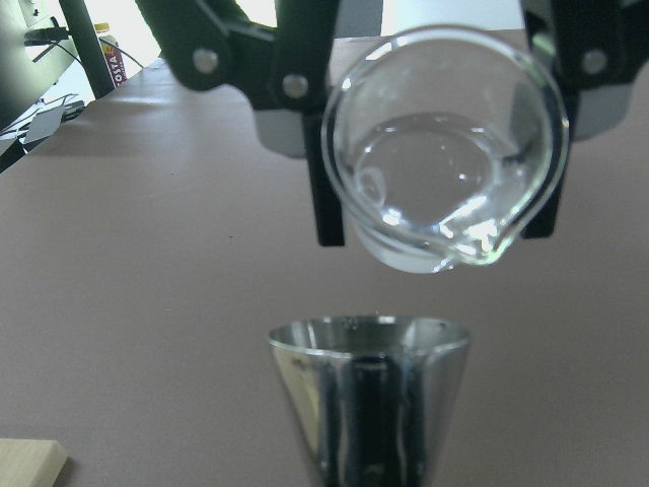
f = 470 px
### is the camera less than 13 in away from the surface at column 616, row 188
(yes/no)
No.

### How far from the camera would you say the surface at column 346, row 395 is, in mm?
Roughly 104 mm.

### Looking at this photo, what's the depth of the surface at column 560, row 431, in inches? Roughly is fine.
Roughly 11 in.

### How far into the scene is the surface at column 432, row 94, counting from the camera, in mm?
Roughly 105 mm.

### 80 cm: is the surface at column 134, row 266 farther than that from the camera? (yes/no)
No.

